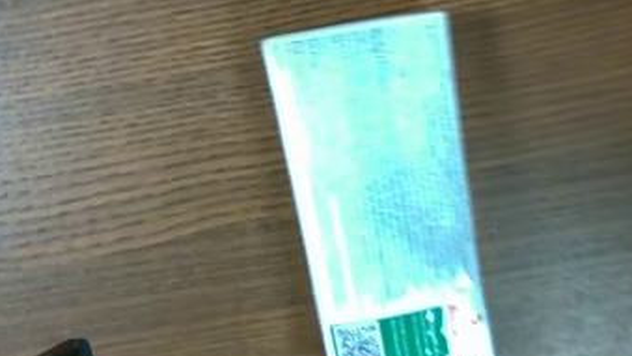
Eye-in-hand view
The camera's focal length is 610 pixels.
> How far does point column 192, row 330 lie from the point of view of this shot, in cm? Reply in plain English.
Somewhere near 21.1 centimeters.
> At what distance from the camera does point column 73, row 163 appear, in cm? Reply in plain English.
Maybe 19.9 centimeters.
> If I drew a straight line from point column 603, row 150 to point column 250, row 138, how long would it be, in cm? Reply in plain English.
Best guess: 11.8 centimeters.
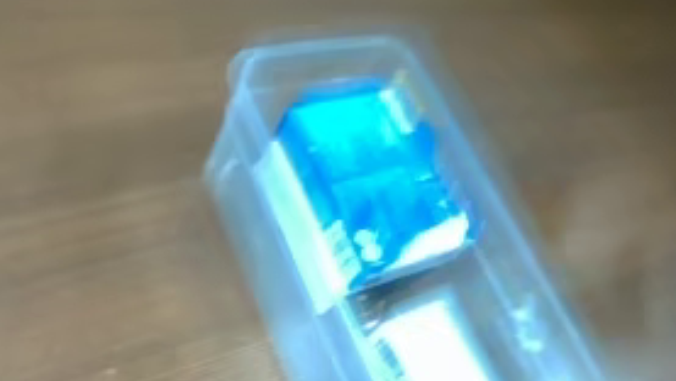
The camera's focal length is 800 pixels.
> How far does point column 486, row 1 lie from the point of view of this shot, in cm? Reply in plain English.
Somewhere near 71.9 centimeters.
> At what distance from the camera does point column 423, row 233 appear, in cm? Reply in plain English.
Maybe 45.4 centimeters.
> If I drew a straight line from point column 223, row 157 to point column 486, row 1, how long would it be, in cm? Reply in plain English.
Best guess: 35.2 centimeters.
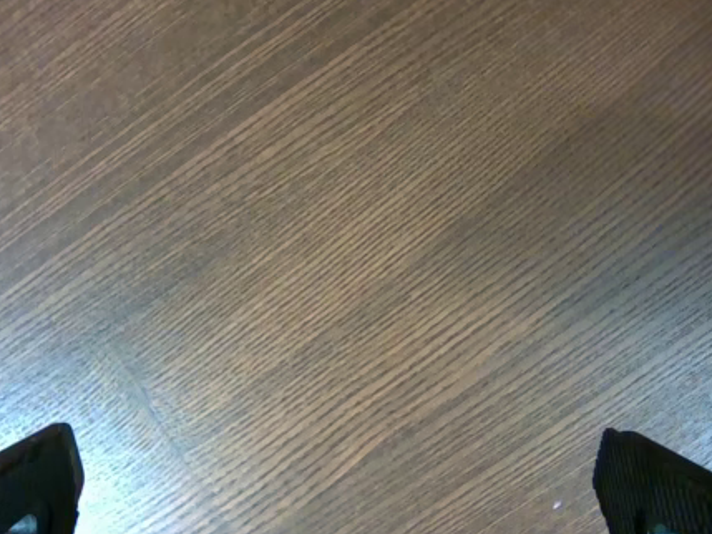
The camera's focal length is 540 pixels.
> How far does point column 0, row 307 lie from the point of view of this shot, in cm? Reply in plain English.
Somewhere near 22.7 centimeters.
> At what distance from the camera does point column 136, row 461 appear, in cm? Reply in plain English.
Maybe 22.1 centimeters.
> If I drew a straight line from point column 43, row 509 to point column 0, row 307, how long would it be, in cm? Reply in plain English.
Best guess: 17.8 centimeters.
